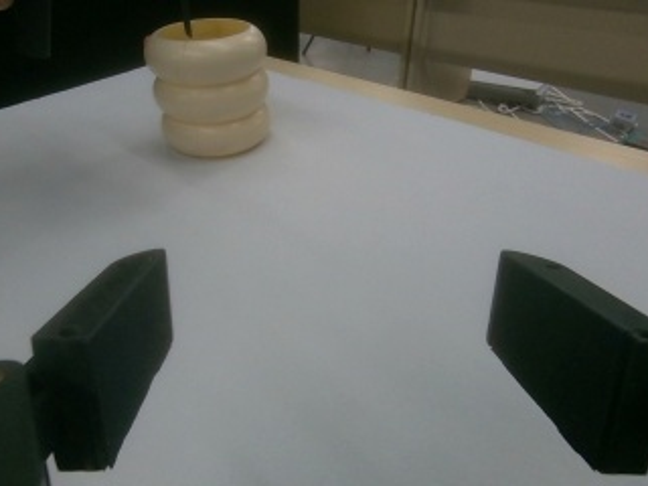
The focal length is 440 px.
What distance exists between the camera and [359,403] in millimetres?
205

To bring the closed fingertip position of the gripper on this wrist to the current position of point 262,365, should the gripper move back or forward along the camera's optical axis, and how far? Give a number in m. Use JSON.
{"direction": "forward", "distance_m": 0.107}

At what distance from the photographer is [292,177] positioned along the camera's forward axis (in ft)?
1.19

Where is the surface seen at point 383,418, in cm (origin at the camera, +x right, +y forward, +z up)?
(2.7, 20.0, -7.9)

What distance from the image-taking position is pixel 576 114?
6.819ft

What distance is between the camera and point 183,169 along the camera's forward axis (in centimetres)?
37.1

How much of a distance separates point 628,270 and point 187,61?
334mm

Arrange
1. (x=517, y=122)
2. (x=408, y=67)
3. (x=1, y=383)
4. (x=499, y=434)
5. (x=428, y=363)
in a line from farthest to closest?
(x=408, y=67)
(x=517, y=122)
(x=428, y=363)
(x=499, y=434)
(x=1, y=383)

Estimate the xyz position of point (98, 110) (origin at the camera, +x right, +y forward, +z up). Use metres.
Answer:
(-0.254, 0.474, 0.150)

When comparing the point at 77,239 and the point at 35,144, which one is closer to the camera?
the point at 77,239

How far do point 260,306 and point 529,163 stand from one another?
273 millimetres

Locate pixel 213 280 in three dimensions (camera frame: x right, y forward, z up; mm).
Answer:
(-68, 266, -23)

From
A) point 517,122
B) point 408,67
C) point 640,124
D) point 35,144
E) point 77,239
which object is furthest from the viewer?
point 640,124

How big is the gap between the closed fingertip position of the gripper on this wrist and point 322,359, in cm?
12.2

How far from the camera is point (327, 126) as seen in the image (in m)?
0.44

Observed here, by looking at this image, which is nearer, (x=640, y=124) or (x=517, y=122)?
(x=517, y=122)

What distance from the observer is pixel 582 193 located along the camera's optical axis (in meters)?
0.35

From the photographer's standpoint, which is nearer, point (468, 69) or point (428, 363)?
point (428, 363)

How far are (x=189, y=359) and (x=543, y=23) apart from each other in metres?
1.60

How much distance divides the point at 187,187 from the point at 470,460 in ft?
0.89

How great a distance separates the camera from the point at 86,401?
0.209ft

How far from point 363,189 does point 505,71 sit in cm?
147.5

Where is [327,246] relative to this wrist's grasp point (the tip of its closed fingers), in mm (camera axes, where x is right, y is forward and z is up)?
(2, 182, 7)

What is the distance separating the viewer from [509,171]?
376mm

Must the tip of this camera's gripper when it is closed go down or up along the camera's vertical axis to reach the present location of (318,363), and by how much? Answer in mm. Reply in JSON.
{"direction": "down", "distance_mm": 52}

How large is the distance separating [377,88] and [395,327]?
1.411 ft

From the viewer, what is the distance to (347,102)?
492 millimetres
